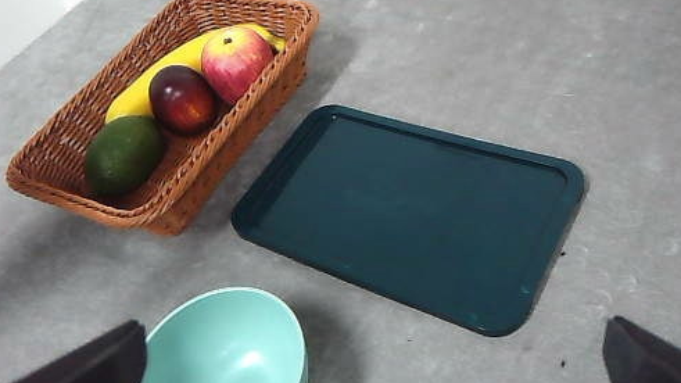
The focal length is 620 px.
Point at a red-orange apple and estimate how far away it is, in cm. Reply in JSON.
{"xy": [236, 64], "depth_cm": 57.7}
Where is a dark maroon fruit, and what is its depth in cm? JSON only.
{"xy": [180, 97], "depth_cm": 57.6}
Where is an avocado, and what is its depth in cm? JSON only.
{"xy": [122, 154], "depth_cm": 55.0}
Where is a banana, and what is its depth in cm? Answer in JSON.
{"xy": [143, 88], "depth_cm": 61.0}
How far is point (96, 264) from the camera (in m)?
0.55
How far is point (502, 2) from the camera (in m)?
0.66
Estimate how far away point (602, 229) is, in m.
0.46
